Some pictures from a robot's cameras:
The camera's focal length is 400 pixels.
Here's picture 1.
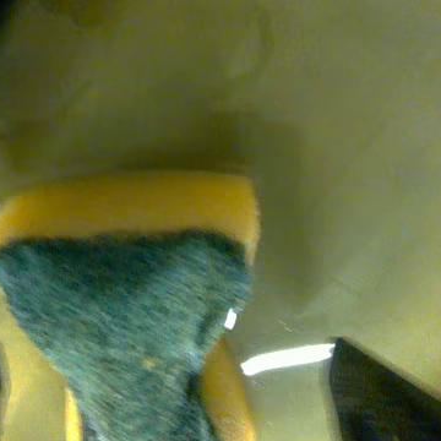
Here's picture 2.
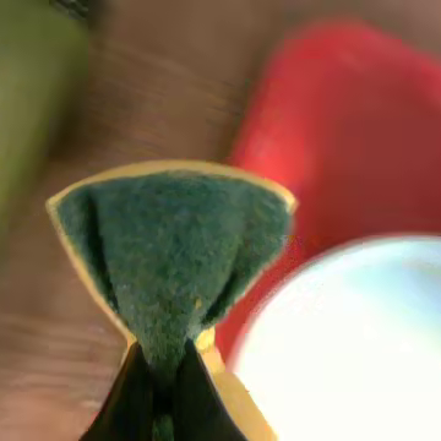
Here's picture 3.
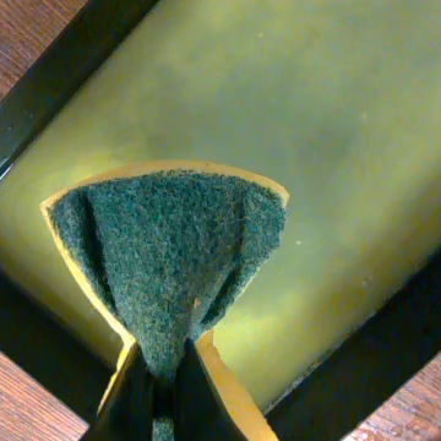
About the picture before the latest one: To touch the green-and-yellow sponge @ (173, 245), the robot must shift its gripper 0.2 cm to the right, 2.9 cm up and 0.6 cm forward.
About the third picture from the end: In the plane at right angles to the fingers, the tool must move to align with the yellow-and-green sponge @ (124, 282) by 0.7 cm to the left and 2.7 cm up.
